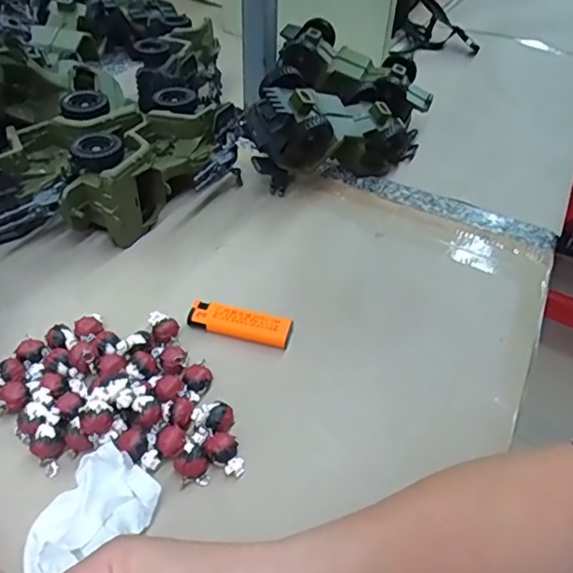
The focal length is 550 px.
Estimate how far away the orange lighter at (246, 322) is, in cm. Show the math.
Edge pixels: (188, 312), (290, 336)
Actual size ≈ 8.1 cm
Apparent size = √((290 - 188)² + (336 - 312)²) = 105 px
Depth = focal length · actual size / apparent size = 550 · 8.1 / 105 = 42.4 cm
